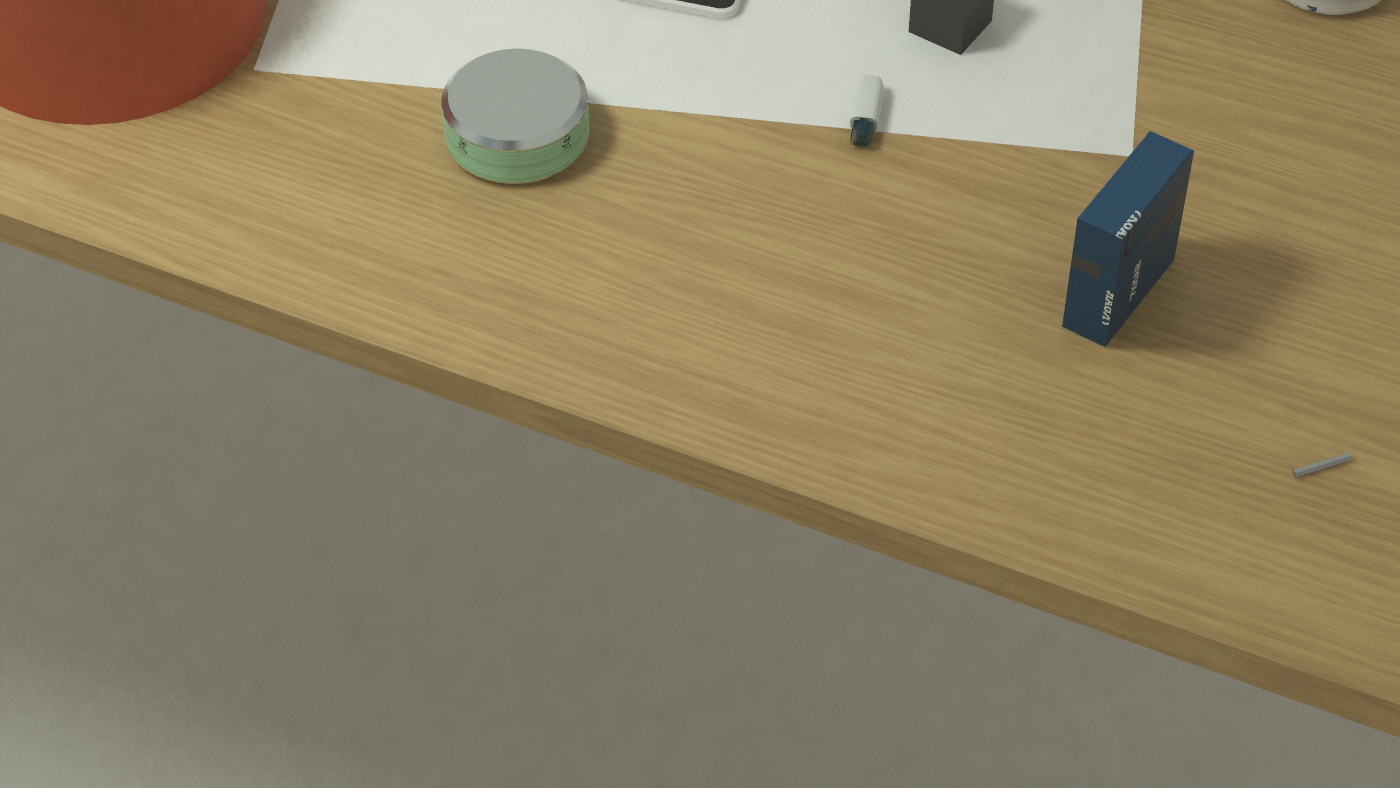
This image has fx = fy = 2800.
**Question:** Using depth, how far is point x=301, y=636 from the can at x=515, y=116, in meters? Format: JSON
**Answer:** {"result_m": 0.79}

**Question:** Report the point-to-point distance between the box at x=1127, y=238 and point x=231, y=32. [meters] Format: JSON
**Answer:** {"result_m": 0.55}

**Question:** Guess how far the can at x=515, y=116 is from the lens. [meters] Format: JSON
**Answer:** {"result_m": 1.61}

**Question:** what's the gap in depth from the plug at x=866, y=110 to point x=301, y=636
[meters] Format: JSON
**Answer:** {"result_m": 0.63}

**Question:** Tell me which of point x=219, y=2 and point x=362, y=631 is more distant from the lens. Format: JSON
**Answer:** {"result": "point x=362, y=631"}

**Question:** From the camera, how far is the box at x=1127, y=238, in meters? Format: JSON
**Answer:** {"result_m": 1.48}

